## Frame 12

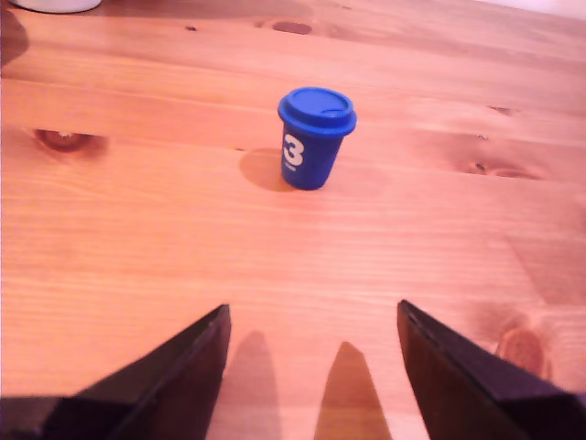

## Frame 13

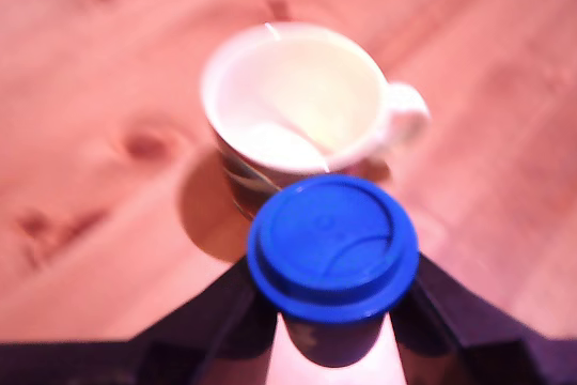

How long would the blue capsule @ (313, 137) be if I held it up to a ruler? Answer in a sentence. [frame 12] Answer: Taking its longest dimension, the blue capsule @ (313, 137) measures about 4.7 centimeters.
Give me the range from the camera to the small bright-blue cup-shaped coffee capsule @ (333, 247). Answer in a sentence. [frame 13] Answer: The small bright-blue cup-shaped coffee capsule @ (333, 247) has a depth from the camera of 9.3 centimeters.
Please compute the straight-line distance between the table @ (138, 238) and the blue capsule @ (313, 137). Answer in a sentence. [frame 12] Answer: The table @ (138, 238) and the blue capsule @ (313, 137) sit about 8.4 centimeters from each other.
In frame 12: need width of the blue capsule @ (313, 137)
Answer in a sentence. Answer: Side to side, the width of the blue capsule @ (313, 137) is about 2.9 centimeters.
